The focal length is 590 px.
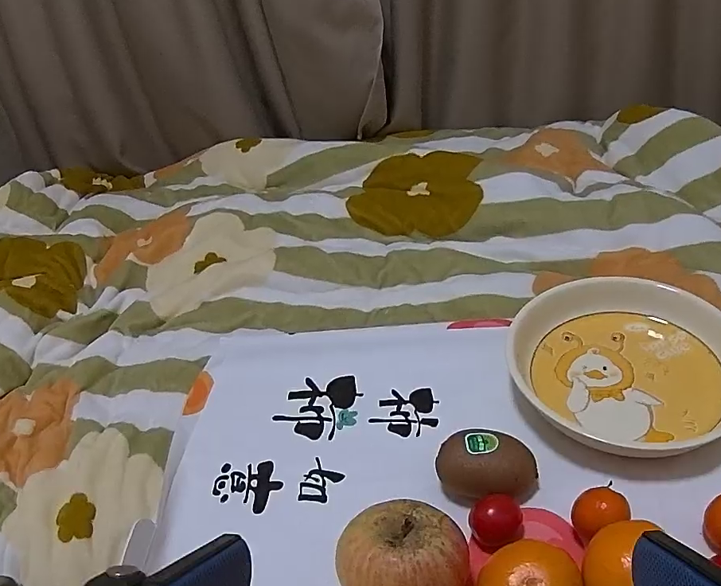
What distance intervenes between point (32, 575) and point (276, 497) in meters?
0.443

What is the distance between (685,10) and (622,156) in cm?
47.7

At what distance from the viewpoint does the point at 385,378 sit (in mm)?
483

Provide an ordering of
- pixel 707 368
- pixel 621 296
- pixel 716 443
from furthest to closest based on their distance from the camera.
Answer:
pixel 621 296 > pixel 707 368 > pixel 716 443

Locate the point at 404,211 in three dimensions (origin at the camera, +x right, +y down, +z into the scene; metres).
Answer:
(0.077, -0.149, 1.070)

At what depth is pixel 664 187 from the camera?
108.0 centimetres

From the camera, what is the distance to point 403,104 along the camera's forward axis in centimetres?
137.4

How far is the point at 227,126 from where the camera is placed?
1478 millimetres

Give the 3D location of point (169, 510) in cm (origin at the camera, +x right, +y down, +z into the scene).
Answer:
(-14.5, 15.3, 40.1)

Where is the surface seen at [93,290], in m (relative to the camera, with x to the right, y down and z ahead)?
(-0.517, -0.024, 1.072)

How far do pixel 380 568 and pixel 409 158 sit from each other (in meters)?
0.999

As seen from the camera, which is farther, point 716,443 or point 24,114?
point 24,114

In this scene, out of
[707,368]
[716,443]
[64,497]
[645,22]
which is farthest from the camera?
[645,22]

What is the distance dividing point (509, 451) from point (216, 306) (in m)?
0.689

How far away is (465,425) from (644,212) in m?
0.670

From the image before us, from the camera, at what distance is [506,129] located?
1401mm

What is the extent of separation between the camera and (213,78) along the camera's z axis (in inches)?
55.06

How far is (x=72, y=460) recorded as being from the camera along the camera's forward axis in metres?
0.729

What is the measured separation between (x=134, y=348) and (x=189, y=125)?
79.6 cm

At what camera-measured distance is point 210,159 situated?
145.1 cm

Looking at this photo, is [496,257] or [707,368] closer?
[707,368]

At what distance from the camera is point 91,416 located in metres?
0.807

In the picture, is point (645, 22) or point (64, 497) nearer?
point (64, 497)
